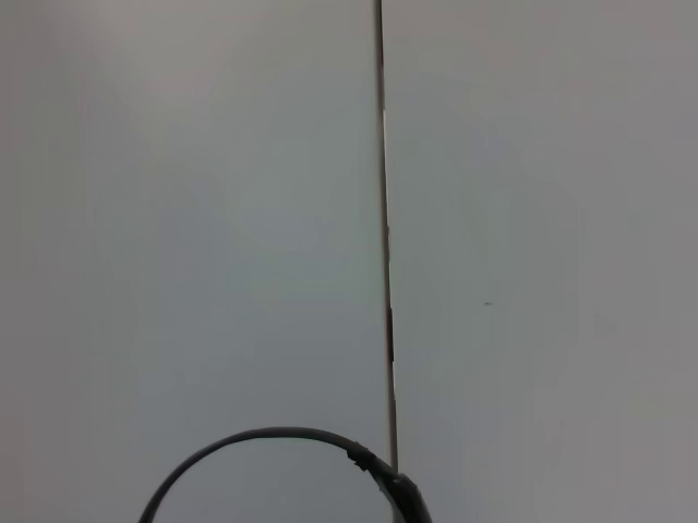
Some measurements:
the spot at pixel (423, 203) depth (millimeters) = 505
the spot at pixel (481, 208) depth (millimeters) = 494
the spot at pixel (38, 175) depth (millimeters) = 581
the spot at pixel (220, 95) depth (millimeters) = 554
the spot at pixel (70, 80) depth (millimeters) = 584
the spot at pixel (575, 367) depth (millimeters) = 471
